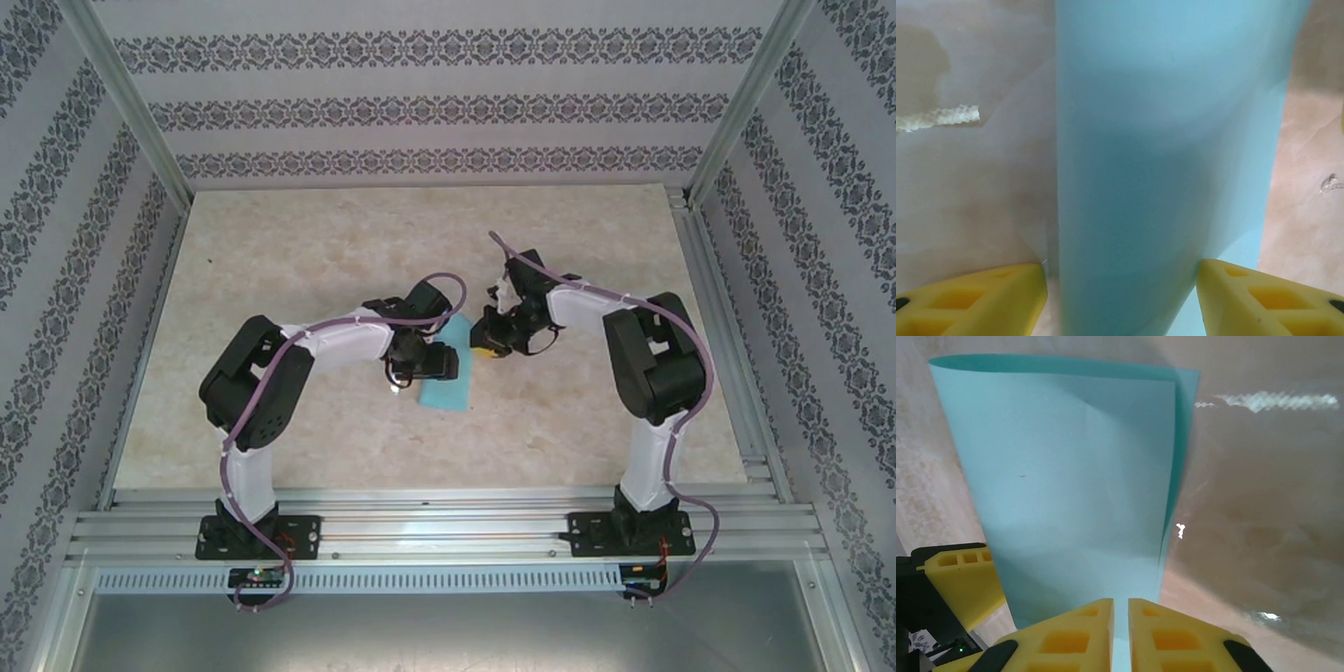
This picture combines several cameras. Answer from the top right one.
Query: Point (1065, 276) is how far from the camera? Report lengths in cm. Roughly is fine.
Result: 9 cm.
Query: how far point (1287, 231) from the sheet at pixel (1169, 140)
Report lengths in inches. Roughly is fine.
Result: 3 in.
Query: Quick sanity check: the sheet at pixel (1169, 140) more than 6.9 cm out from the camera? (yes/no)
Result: Yes.
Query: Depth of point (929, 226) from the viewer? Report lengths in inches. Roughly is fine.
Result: 3 in.
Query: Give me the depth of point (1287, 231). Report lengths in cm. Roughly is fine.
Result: 12 cm.
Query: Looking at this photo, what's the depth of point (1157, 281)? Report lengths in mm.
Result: 100 mm.
